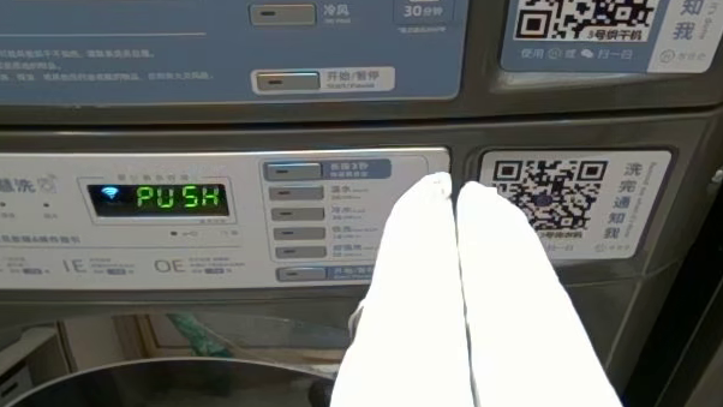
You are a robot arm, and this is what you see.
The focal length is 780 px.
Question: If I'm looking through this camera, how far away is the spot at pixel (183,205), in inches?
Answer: 16.5 in

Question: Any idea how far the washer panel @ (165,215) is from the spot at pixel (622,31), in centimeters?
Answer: 24.4 cm

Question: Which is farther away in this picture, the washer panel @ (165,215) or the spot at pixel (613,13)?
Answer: the washer panel @ (165,215)

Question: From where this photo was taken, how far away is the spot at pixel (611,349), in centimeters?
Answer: 56.1 cm

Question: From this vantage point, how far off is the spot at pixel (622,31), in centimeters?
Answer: 36.0 cm

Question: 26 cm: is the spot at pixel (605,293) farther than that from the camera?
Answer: yes

